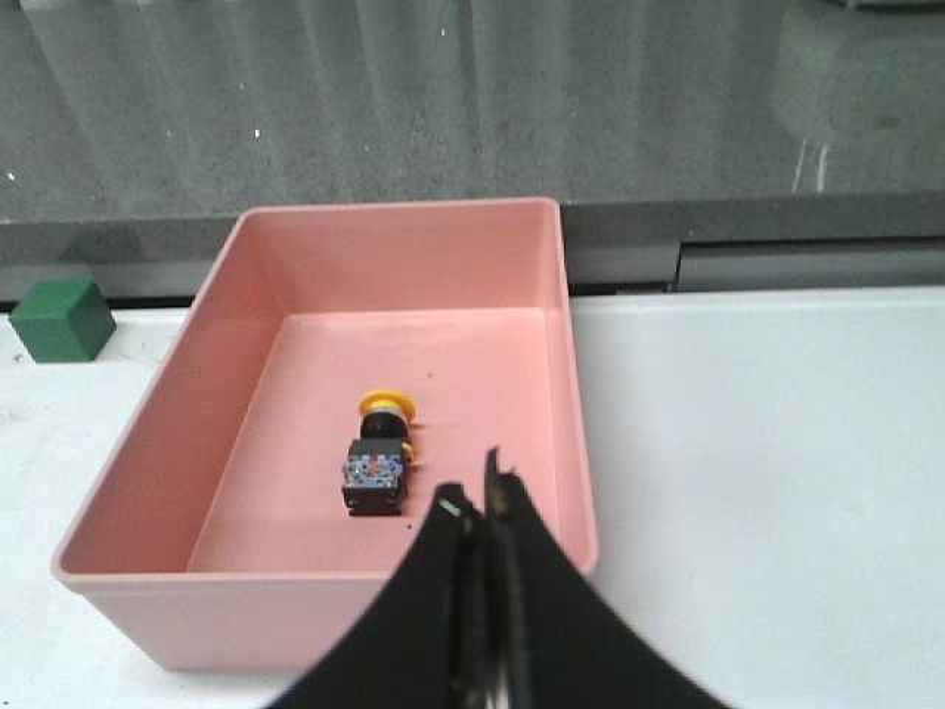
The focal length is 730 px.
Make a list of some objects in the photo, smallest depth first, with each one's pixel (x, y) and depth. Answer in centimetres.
black toy with yellow top: [375, 471]; 44.1 cm
pink plastic bin: [217, 532]; 45.0 cm
green block: [56, 321]; 55.6 cm

